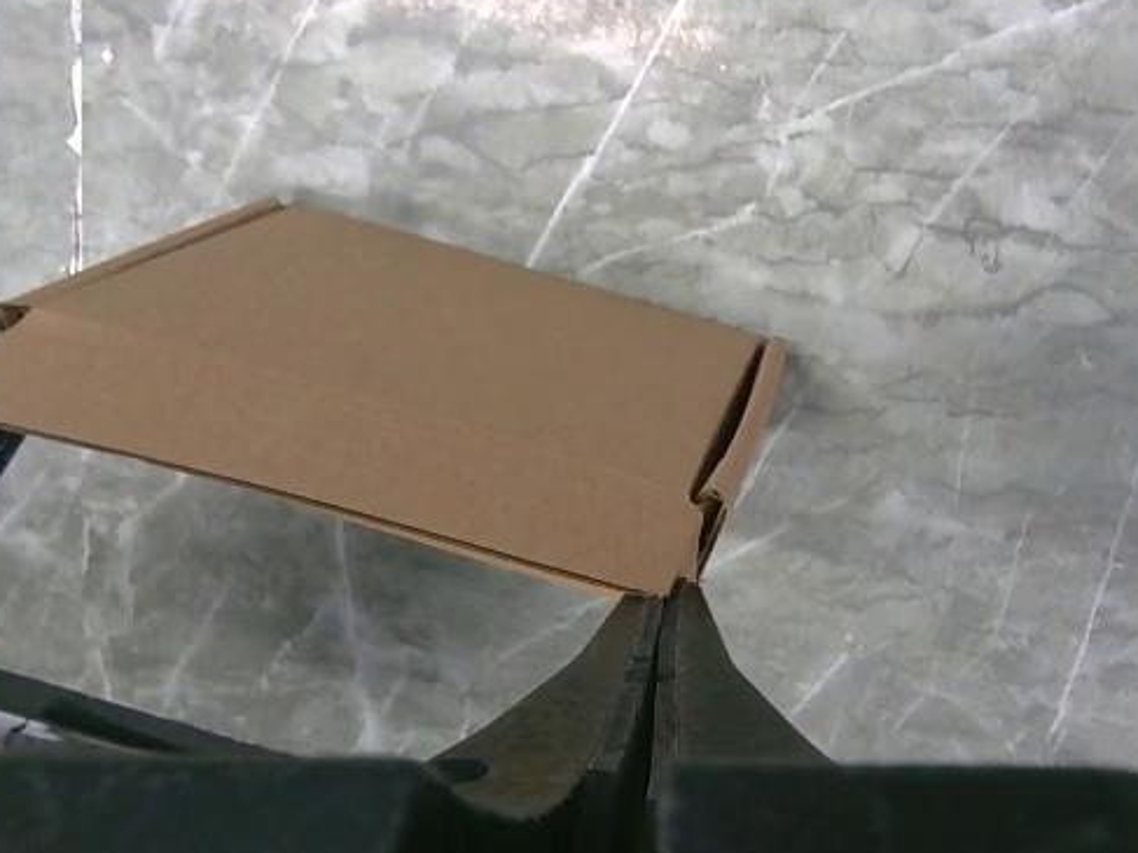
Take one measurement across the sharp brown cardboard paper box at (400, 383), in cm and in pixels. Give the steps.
True size ≈ 13.4 cm
Edges: (42, 287), (741, 476)
Apparent size = sqrt((741 - 42)^2 + (476 - 287)^2) = 724 px
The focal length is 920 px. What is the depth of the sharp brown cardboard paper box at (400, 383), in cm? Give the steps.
Distance = focal length * true size / apparent size = 920 * 13.4 / 724 = 17.0 cm
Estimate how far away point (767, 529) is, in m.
0.243
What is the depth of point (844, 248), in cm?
21.8
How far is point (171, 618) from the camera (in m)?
0.280
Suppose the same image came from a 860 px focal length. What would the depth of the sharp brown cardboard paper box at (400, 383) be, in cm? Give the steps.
Distance = focal length * true size / apparent size = 860 * 13.4 / 724 = 15.9 cm
